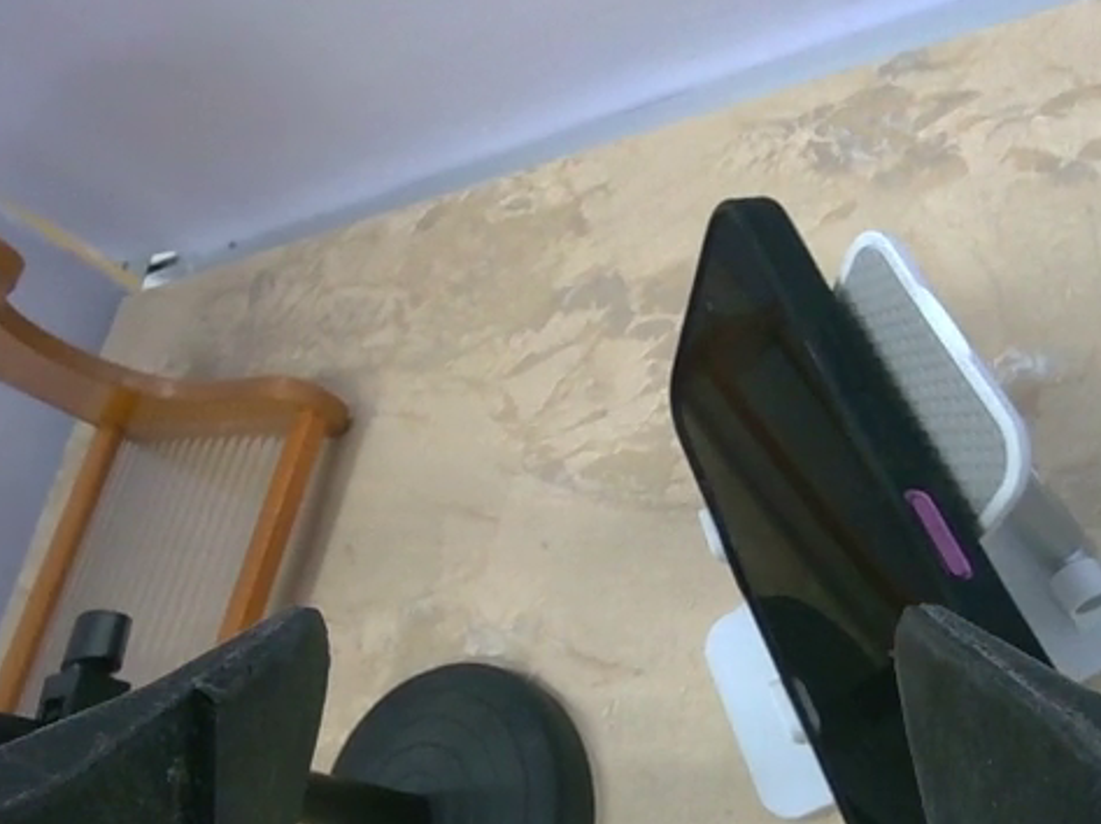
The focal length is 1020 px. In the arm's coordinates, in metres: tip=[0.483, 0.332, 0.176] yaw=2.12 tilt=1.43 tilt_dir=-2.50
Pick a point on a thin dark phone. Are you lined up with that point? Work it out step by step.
Thin dark phone: pixel (811, 455)
Where the gripper would land if lowered vertically: (837, 762)
Offset right in the image ≈ 0.016 m, ignoring height (the point only appears left of the landing spot because of the viewpoint)
Offset up in the image ≈ 0.050 m
Image right, in the arm's axes = (cos(yaw), sin(yaw)) = (cos(2.12), sin(2.12)) = (-0.522, 0.853)
Image up, in the arm's axes = (-sin(yaw), cos(yaw)) = (-0.853, -0.522)
Move = offset right × image right + offset up × image up = 0.016 × (-0.522, 0.853) + 0.050 × (-0.853, -0.522) = (-0.051, -0.012) m
Goal = tip + move = (0.483, 0.332) + (-0.051, -0.012) = (0.432, 0.320) m
Length of the move = √((-0.051)² + (-0.012)²) = 0.052 m
Lined up (within 0.02 m)? 0.052 ≥ 0.02, so no
